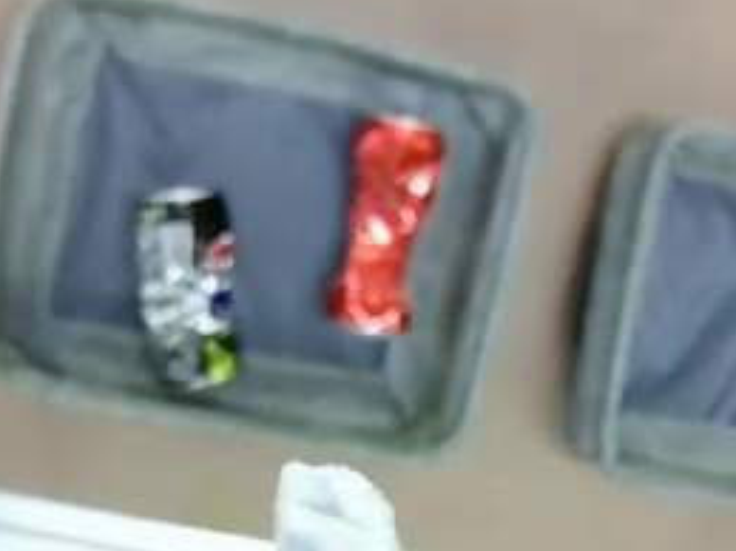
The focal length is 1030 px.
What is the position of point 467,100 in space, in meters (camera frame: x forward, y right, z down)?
(0.611, 0.059, -0.104)

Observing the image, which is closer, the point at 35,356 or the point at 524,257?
the point at 35,356

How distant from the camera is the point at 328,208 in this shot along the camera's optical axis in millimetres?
625

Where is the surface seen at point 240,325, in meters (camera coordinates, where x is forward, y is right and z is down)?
(0.622, -0.077, 0.029)

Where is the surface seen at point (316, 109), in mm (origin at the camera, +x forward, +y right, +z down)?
(617, -30, -100)

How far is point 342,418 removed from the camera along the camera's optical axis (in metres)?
0.630

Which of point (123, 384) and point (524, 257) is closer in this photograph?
point (123, 384)

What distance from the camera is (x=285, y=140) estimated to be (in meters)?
0.616

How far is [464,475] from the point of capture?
0.666 meters

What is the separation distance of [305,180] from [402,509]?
220 millimetres

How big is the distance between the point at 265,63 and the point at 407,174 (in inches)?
4.21

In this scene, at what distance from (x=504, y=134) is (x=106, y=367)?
0.270m

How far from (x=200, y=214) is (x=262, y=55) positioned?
103 millimetres

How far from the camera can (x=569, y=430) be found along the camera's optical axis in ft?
2.091

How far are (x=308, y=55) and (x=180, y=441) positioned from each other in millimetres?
248

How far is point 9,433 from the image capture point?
0.614 meters

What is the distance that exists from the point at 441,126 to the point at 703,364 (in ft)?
0.788

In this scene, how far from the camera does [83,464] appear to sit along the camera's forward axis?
2.049 ft

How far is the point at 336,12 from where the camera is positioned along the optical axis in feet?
2.023

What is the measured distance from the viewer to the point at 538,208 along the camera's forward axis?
2.137ft
